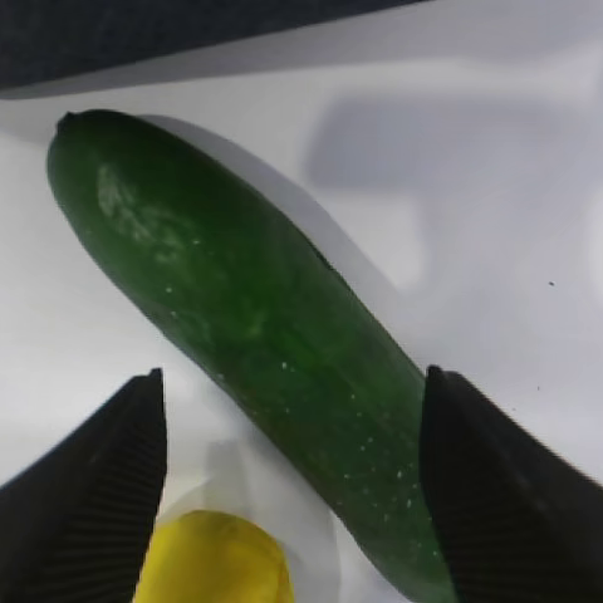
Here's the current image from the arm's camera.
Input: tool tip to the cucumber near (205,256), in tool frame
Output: 1.8 centimeters to the left, 2.5 centimeters up and 1.7 centimeters forward
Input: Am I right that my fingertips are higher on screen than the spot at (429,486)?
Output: yes
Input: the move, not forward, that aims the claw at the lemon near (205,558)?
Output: 2.0 centimeters to the left and 4.3 centimeters down
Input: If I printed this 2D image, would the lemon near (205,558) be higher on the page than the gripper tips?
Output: no
